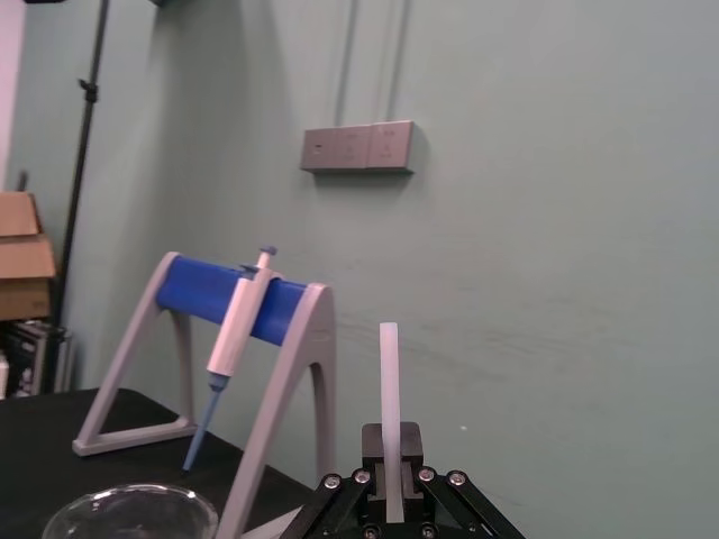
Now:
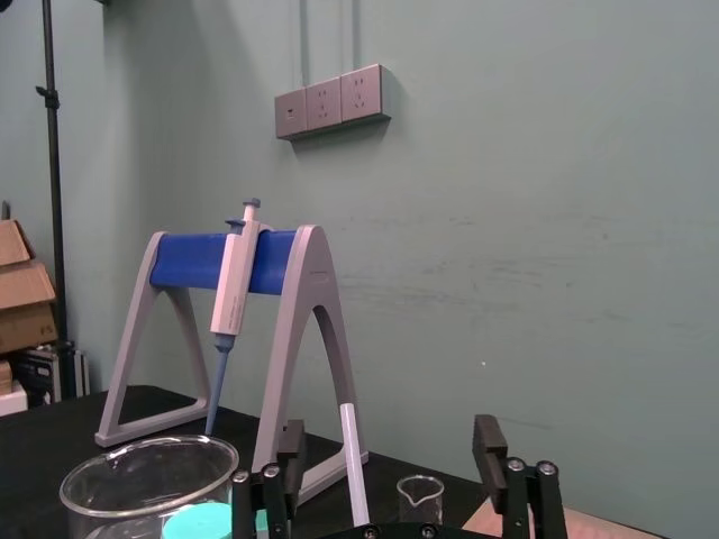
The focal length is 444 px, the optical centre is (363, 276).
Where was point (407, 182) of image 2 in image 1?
[418, 237]
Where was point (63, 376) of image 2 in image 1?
[47, 358]
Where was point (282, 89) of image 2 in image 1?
[314, 124]
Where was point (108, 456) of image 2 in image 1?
[92, 497]
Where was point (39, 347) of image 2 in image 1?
[29, 321]
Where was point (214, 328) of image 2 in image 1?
[210, 367]
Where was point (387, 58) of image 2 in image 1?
[419, 115]
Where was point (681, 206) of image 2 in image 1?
[676, 315]
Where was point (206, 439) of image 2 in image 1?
[190, 494]
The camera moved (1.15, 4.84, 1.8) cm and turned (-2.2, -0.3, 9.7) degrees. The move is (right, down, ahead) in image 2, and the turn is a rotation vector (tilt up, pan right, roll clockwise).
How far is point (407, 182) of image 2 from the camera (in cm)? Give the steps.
In image 1: (418, 237)
Lens distortion: small
Without the rotation = (418, 237) rotated by (2.2, 0.3, -9.7) degrees = (412, 211)
Disparity in y = 211 - 182 = 29 px
Pixels from centre = 211 - 276 = -65 px
Depth = (focal length * move down - pixels from centre * move ahead) / disparity = (444 * 4.84 - (-65) * 1.8) / 29 = (2148.96 - (-117)) / 29 = 2265.96 / 29 = 78.1 cm
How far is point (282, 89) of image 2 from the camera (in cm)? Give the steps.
In image 1: (314, 124)
Lens distortion: small
Without the rotation = (314, 124) rotated by (2.2, 0.3, -9.7) degrees = (289, 115)
Disparity in y = 115 - 89 = 26 px
Pixels from centre = 115 - 276 = -161 px
Depth = (focal length * move down - pixels from centre * move ahead) / disparity = (444 * 4.84 - (-161) * 1.8) / 26 = (2148.96 - (-289.8)) / 26 = 2438.76 / 26 = 93.8 cm
